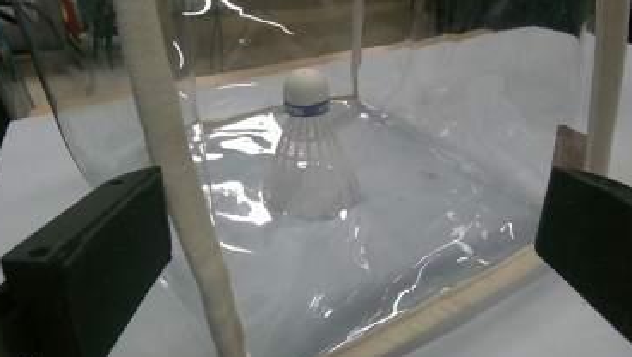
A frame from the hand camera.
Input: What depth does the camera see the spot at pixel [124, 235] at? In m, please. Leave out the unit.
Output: 0.070
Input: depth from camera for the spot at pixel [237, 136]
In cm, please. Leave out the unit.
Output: 31.7
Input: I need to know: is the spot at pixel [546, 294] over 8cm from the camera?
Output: Yes
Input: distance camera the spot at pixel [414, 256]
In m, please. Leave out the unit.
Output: 0.201
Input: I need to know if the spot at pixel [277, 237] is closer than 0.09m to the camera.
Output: No
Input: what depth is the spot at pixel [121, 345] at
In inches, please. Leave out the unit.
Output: 6.5
